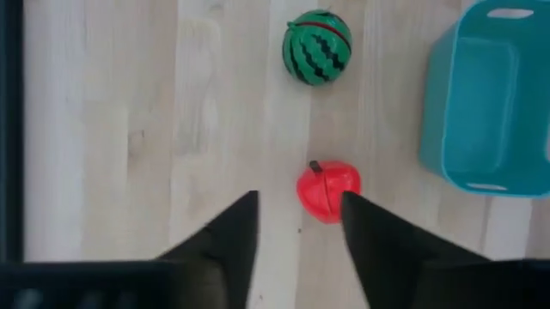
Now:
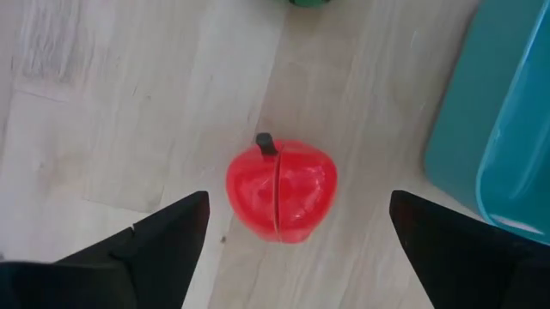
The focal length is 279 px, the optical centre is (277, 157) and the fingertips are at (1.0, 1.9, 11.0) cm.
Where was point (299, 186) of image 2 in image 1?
[338, 187]
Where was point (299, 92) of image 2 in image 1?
[329, 130]
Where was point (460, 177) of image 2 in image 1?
[435, 164]
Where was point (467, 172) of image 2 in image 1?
[436, 161]
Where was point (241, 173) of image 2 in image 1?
[304, 185]
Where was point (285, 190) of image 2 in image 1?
[331, 190]
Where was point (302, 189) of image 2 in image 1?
[340, 188]
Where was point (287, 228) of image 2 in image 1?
[336, 210]
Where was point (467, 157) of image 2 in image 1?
[436, 152]
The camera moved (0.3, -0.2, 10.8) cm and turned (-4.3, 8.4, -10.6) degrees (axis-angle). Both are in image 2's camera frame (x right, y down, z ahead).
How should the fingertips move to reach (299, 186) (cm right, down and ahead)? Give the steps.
In image 1: (338, 187)
Lens distortion: small, but the shift is too small to rely on once the turn is undone
Depth ≈ 13.4 cm
Right of the camera = (x - centre x) · depth / focal length = (299 - 277) · 13.4 / 279 = 1.1 cm
Down from the camera = (y - centre y) · depth / focal length = (186 - 157) · 13.4 / 279 = 1.4 cm
Offset = (right, down, depth) - fingertips = (1.1, 1.4, 13.4) - (1.0, 1.9, 11.0) = (0.1, -0.5, 2.4) cm
Between the fingers? no
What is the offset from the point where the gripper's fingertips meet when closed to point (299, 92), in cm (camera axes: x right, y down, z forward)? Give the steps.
In image 1: (329, 130)
Lens distortion: small
Corrected for the turn = (329, 130) rotated by (4.3, -8.4, 10.6) degrees = (294, 116)
Shift in y = 116 - 92 = 24 px
Pixels from centre = 116 - 157 = -41 px
Depth = (focal length · move down - pixels from centre · move ahead) / shift = (279 · (-0.2) - (-41) · 10.8) / 24 = (-55.8 - (-442.8)) / 24 = 387 / 24 = 16.1 cm
Right of the camera = (x - centre x) · depth / focal length = (299 - 277) · 16.1 / 279 = 1.3 cm
Down from the camera = (y - centre y) · depth / focal length = (92 - 157) · 16.1 / 279 = -3.8 cm
Offset = (right, down, depth) - fingertips = (1.3, -3.8, 16.1) - (1.0, 1.9, 11.0) = (0.3, -5.7, 5.1) cm
Between the fingers? no
